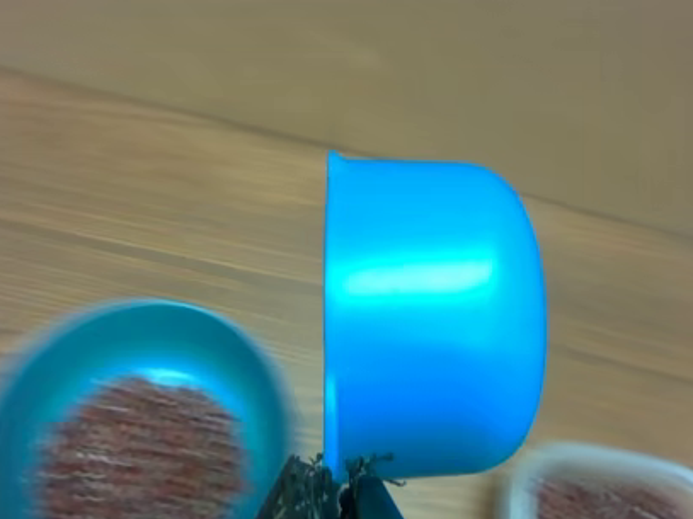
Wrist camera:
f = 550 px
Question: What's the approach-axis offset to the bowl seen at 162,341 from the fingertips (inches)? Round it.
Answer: 10 in.

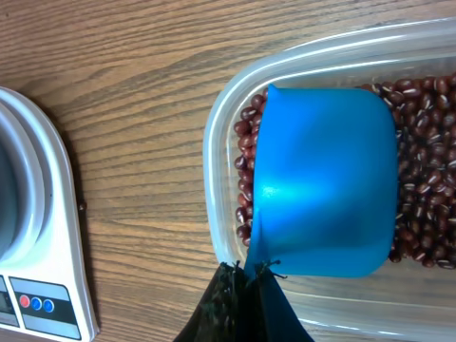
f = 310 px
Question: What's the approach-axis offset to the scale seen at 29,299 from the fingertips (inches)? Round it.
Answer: 5 in.

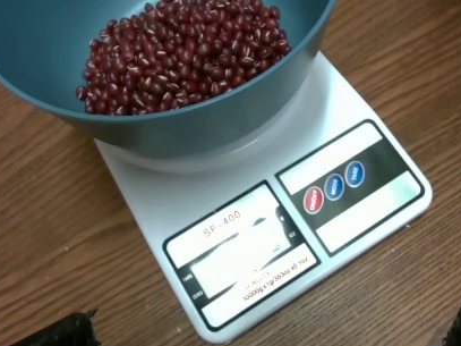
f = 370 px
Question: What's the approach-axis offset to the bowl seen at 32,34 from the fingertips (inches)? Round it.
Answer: 5 in.

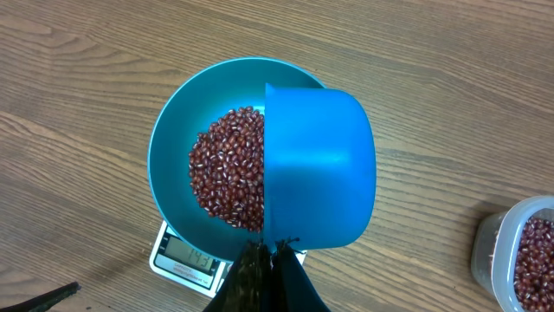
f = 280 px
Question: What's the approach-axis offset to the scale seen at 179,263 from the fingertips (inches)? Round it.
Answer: 6 in.

